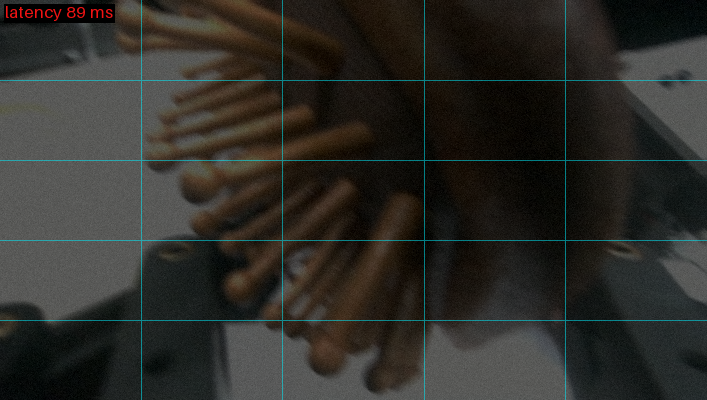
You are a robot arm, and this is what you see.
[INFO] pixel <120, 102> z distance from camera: 36.8 centimetres
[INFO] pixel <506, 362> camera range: 24.7 centimetres
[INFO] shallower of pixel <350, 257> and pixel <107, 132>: Pixel <350, 257>
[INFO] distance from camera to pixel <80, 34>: 140.1 centimetres
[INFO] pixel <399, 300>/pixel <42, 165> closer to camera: Pixel <399, 300>
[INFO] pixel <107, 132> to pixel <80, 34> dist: 148.2 centimetres
